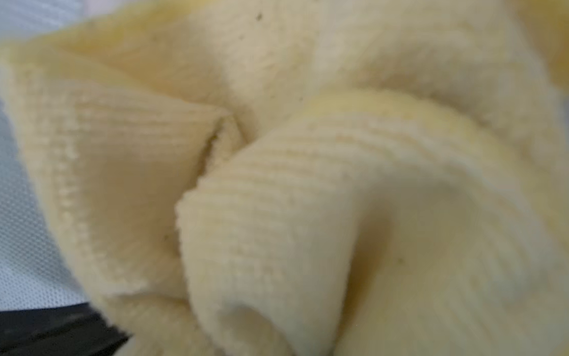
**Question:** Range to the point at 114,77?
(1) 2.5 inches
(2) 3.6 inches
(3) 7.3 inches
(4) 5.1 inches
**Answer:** 1

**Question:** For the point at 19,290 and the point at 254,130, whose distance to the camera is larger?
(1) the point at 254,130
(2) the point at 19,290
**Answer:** 2

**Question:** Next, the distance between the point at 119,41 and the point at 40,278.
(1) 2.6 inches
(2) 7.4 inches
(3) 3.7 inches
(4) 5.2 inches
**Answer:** 4

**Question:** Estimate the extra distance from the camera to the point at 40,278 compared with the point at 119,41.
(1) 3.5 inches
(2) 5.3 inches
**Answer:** 1

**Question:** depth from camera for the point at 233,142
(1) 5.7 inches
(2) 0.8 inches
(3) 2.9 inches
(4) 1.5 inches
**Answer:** 3

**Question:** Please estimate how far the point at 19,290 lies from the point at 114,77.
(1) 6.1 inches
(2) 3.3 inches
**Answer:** 1

